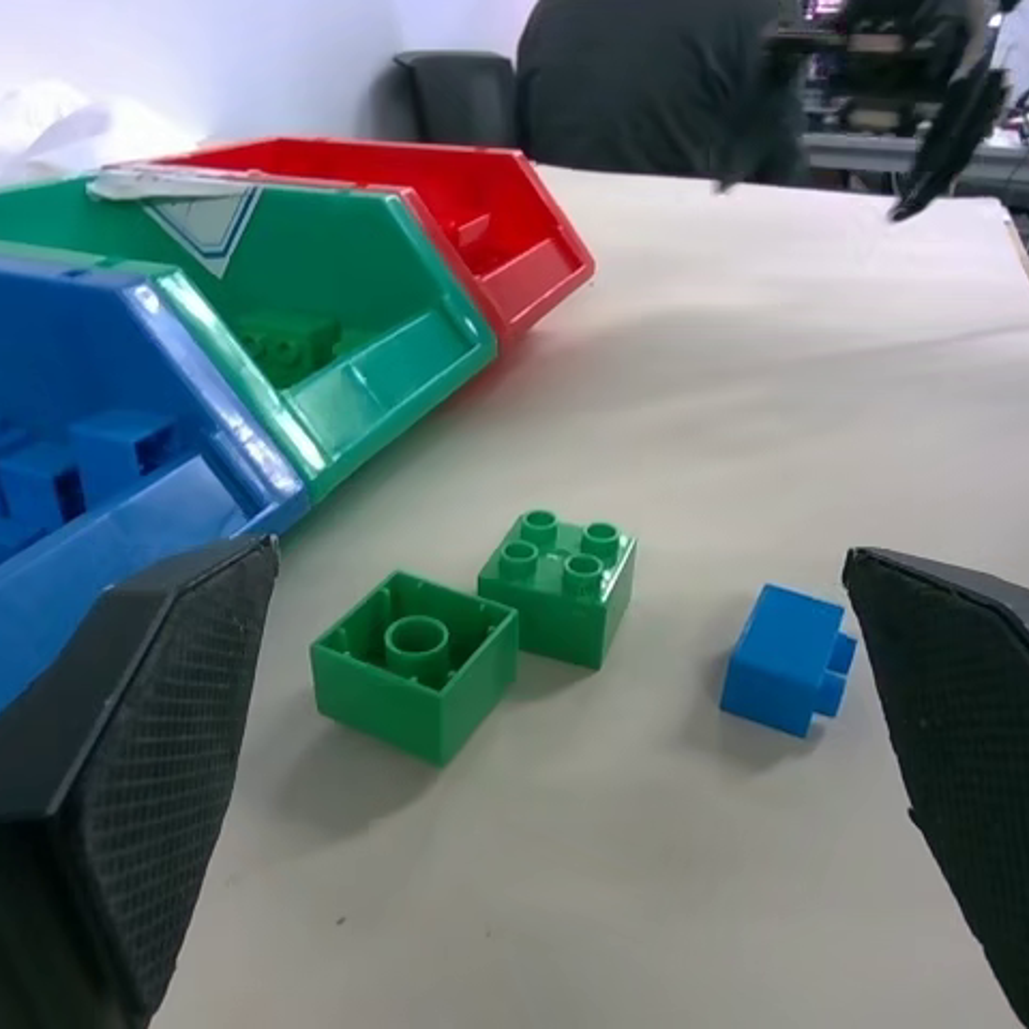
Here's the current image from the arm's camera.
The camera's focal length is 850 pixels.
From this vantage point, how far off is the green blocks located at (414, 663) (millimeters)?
Around 173 mm.

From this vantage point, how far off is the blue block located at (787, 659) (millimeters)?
Around 180 mm.

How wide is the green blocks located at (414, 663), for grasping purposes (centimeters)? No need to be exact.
Around 4 cm.

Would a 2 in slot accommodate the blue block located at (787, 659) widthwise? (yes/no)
Yes.

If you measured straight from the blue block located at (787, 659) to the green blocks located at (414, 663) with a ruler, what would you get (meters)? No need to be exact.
Around 0.08 m.

